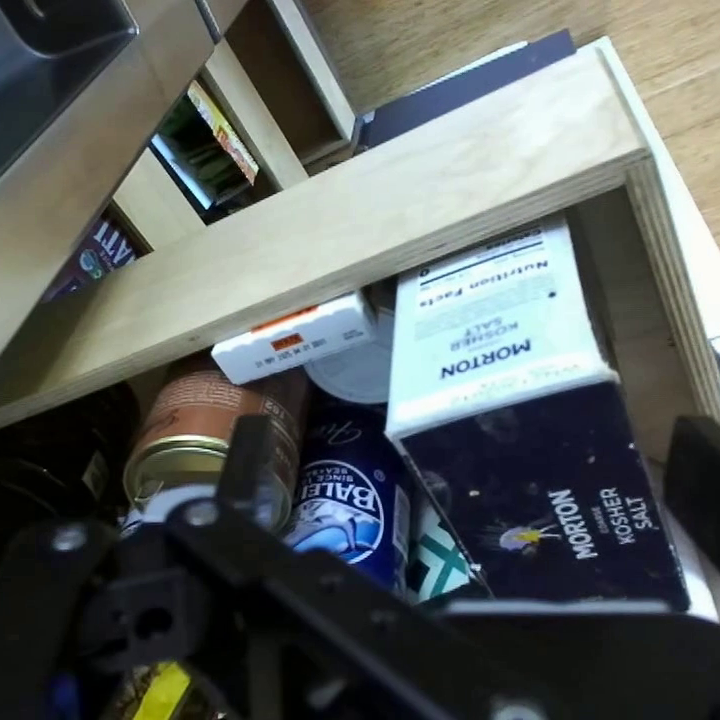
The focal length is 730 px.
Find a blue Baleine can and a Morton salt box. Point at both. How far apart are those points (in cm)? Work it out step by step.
Blue Baleine can: at (343, 490), depth ≈ 36.2 cm
Morton salt box: at (543, 479), depth ≈ 23.9 cm
Gap in the image plane ≈ 6.7 cm
Depth gap = 36.2 - 23.9 = 12.3 cm
Straight-line distance = √(gap in the image plane² + depth gap²) = √(6.7² + 12.3²) = 14.0 cm
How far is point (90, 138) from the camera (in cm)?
42.8
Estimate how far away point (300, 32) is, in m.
1.284
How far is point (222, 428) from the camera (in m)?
0.321
